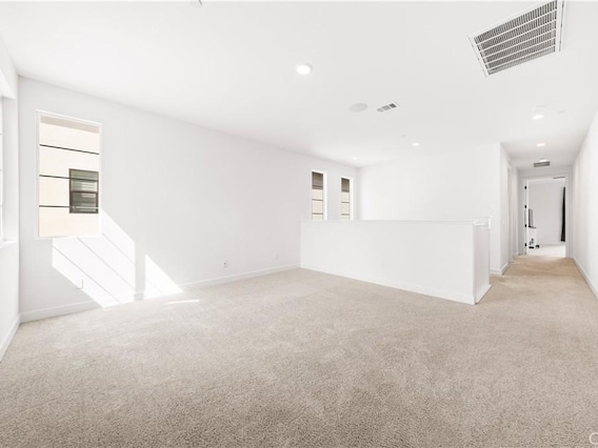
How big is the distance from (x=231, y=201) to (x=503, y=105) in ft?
14.4

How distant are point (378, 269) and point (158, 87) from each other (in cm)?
406

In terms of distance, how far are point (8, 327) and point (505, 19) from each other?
497cm

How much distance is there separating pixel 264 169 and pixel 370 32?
3.57m

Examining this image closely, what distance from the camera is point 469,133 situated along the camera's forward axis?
15.2 feet

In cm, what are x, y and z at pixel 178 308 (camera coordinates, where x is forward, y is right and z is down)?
(347, -151, 107)

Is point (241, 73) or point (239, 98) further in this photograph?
point (239, 98)

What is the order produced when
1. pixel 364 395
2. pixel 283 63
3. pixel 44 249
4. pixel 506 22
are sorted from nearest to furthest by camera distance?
1. pixel 364 395
2. pixel 506 22
3. pixel 283 63
4. pixel 44 249

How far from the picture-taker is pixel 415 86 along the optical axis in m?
3.07

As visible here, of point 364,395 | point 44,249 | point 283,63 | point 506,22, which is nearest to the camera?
point 364,395

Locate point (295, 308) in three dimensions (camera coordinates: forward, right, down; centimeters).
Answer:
(335, -4, 106)

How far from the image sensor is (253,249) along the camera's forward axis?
527cm

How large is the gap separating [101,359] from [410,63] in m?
3.82

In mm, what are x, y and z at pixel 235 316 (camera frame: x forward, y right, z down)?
(3151, -729, 1070)

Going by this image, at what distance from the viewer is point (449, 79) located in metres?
2.86

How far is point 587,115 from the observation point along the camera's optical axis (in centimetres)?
366

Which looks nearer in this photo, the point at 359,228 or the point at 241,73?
the point at 241,73

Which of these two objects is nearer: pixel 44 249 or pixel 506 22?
pixel 506 22

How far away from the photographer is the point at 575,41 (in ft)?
7.17

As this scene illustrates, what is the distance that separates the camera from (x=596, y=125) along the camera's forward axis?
357 centimetres

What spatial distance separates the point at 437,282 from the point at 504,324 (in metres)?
1.10

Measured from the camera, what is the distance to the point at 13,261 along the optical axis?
9.24 feet

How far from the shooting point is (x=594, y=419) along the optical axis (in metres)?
1.39
